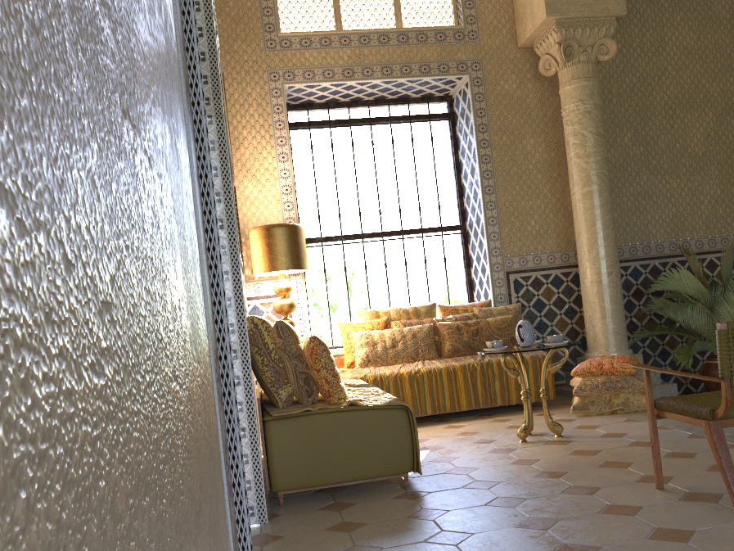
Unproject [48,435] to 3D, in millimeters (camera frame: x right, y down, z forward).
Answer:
(-179, 90, 405)

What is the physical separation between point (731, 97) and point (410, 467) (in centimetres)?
922

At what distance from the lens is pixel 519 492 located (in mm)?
5510

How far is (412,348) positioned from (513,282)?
216cm

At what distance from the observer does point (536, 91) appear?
11.3 metres

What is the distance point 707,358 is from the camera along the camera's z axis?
1019cm

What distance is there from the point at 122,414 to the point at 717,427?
15.7 feet

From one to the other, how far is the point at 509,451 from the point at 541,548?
9.52 feet

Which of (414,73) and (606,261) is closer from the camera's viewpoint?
(606,261)

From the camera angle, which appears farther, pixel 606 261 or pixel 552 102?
pixel 552 102

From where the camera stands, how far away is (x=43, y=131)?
1.55 feet

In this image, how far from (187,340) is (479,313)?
946 centimetres

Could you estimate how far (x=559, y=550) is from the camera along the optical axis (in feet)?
13.6

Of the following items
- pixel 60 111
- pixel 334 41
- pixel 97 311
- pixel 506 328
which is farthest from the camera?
pixel 334 41

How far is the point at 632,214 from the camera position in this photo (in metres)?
11.4

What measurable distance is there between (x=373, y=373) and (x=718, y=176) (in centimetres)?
667

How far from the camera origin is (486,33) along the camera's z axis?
11.3 meters

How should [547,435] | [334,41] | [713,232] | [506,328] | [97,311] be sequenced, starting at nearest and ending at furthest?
[97,311] → [547,435] → [506,328] → [334,41] → [713,232]

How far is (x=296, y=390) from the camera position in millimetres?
6098

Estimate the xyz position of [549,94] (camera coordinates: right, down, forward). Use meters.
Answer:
(2.83, -2.79, 11.34)

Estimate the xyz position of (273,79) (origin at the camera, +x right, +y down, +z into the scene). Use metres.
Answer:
(-1.35, -2.85, 10.73)

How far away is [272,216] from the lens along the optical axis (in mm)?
10581

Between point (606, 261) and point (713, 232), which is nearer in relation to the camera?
point (606, 261)
